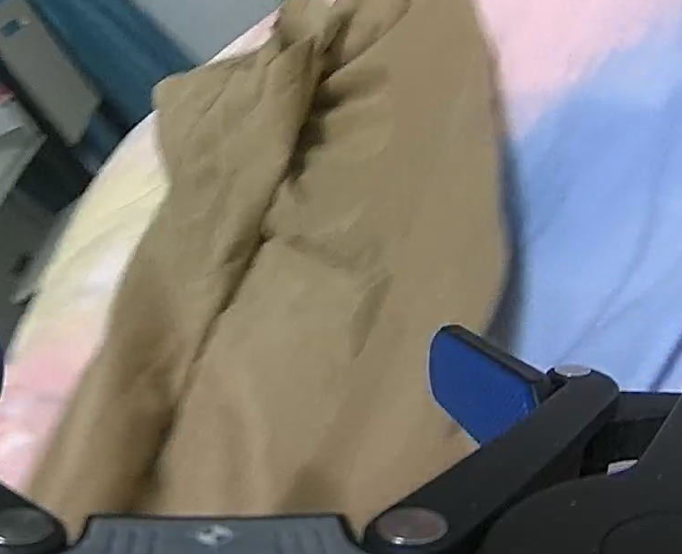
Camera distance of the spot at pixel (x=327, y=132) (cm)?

39.8

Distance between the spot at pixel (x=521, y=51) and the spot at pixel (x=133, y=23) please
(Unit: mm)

1514

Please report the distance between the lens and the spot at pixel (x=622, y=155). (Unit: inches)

10.5

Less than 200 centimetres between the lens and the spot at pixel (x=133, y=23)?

Yes.

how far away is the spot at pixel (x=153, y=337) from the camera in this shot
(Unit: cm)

38.6

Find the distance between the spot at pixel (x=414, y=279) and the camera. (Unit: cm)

28.0

